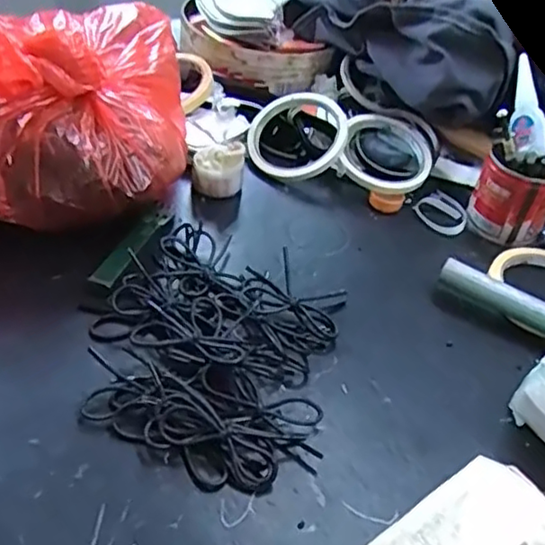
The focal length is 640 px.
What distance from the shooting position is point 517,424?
0.41m

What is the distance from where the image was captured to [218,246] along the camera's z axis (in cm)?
49.0

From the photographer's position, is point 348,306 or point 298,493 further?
point 348,306

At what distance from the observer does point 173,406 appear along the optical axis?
366 mm

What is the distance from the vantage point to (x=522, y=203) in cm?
51.6

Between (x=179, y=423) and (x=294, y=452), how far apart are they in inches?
2.70

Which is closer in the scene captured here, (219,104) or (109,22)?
(109,22)

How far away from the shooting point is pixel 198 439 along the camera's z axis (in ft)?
1.18

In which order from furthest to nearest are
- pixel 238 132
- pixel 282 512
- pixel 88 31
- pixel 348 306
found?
pixel 238 132 → pixel 88 31 → pixel 348 306 → pixel 282 512

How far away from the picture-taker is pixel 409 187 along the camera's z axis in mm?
570

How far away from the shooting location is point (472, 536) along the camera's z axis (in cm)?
31.5

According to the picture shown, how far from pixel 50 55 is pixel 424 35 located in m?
0.30

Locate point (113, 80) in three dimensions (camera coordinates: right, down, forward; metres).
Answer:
(-0.118, -0.143, 0.478)

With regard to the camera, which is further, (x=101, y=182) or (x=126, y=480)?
(x=101, y=182)

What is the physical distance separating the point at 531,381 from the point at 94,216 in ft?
1.00

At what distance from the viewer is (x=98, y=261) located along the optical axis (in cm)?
45.1

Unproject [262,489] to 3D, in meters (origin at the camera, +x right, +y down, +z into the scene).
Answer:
(-0.006, 0.117, 0.348)

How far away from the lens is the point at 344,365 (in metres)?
0.42

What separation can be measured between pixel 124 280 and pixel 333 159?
8.95 inches

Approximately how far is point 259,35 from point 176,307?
361mm

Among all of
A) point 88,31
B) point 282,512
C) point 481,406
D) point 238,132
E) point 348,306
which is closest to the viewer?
point 282,512

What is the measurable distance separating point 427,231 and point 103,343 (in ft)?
0.94

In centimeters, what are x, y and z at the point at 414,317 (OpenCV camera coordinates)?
(10.2, 3.2, 46.3)
